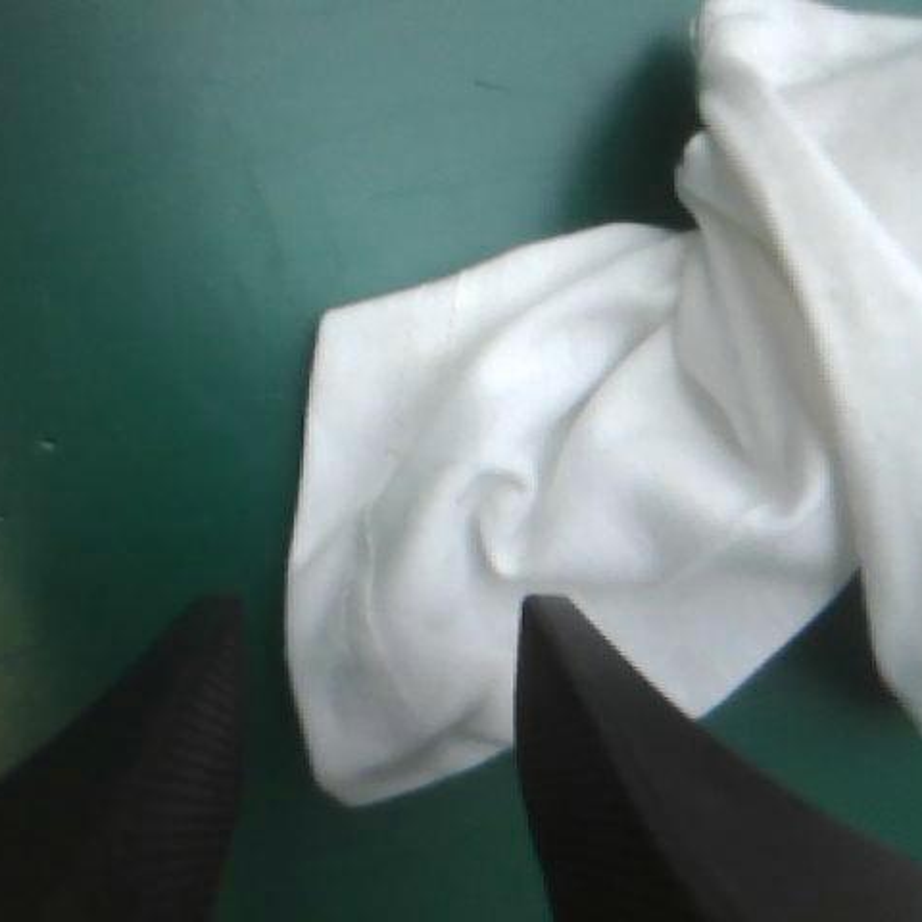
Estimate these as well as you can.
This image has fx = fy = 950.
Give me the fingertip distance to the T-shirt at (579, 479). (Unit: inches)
It's 1.4 in.
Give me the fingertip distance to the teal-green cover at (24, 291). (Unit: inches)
It's 2.8 in.
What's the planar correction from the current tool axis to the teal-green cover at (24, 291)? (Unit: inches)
The gripper should go 2.0 in left and 1.6 in up.
